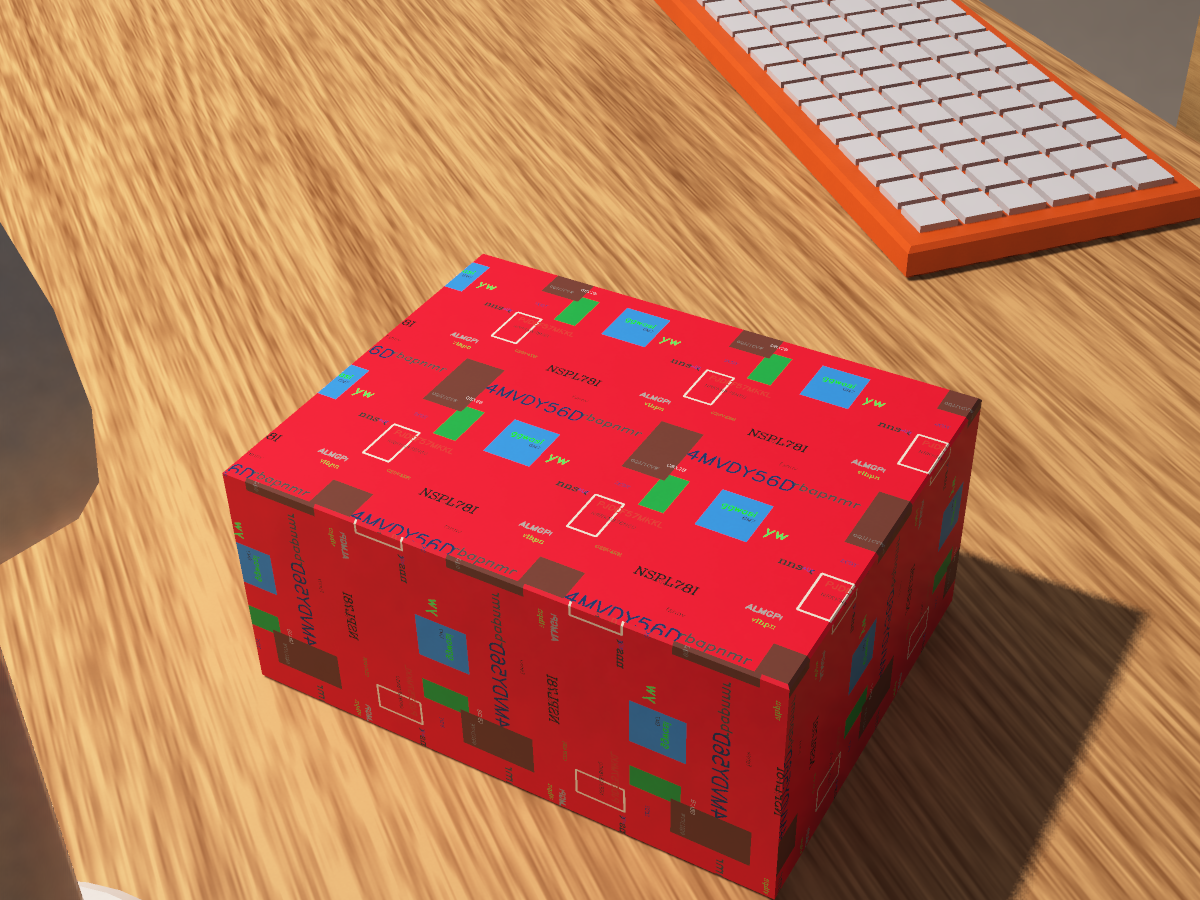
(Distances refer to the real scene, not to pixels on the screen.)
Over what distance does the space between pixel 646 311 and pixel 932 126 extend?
26.5 cm

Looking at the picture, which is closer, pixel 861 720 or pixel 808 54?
pixel 861 720

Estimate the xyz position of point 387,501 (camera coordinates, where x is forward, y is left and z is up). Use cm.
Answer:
(42.3, 5.3, -1.3)

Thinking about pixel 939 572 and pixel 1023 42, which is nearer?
pixel 939 572

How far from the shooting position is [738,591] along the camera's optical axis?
39.4 centimetres

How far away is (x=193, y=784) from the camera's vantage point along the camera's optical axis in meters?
0.449

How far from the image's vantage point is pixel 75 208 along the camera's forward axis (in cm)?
69.6

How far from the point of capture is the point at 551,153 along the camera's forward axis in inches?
28.61

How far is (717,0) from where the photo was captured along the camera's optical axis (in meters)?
0.813

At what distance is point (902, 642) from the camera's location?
17.96 inches

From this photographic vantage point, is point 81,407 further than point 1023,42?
No

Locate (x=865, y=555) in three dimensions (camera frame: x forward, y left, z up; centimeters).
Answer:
(40.4, -6.4, -2.5)

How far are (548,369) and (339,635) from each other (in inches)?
3.64

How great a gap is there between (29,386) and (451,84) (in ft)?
1.845

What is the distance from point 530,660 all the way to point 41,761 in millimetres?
145

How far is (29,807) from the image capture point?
11.69 inches

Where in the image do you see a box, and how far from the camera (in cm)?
[611, 555], 40.5 cm

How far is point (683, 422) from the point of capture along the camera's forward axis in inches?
17.60
